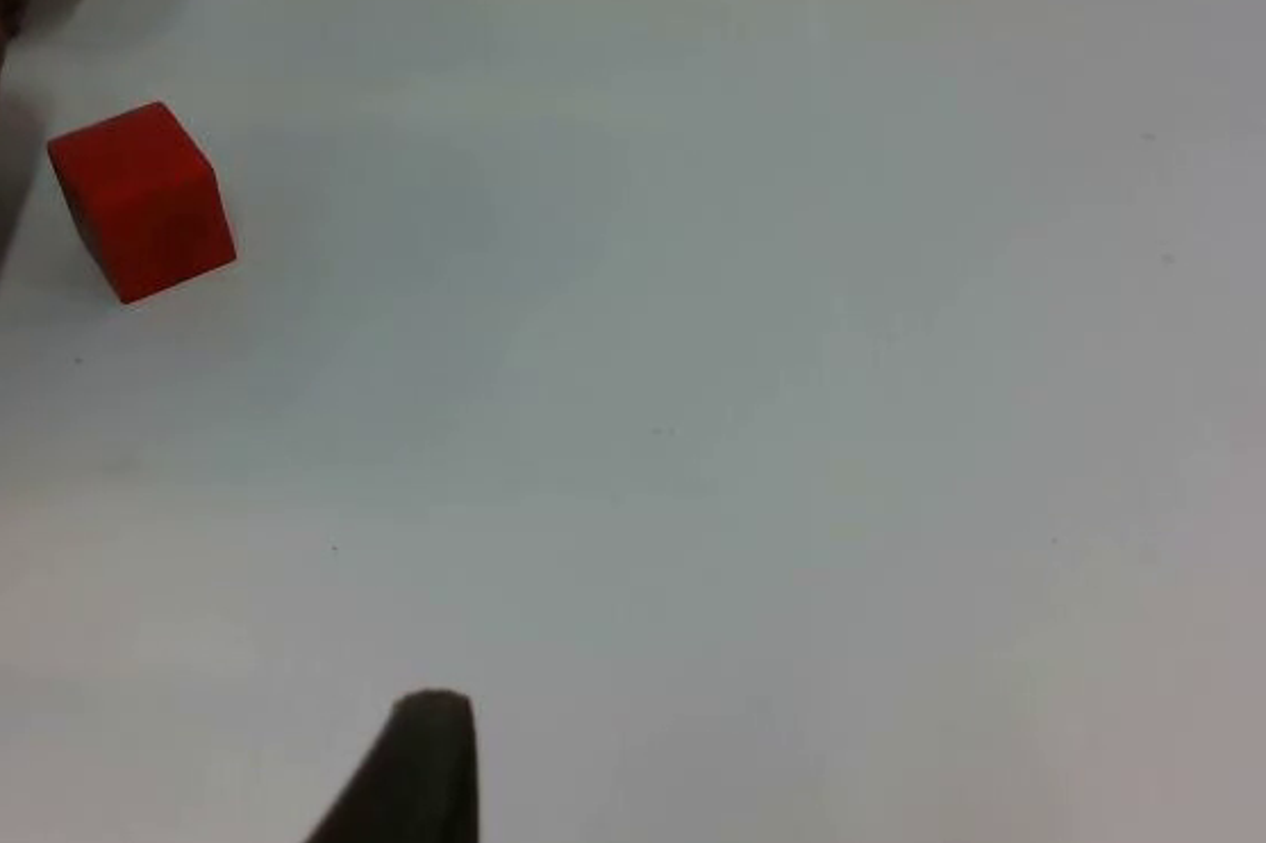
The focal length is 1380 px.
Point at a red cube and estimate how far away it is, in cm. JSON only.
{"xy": [144, 201], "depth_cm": 51.5}
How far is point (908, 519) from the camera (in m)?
0.472
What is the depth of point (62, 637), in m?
0.452
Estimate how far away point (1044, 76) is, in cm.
62.3
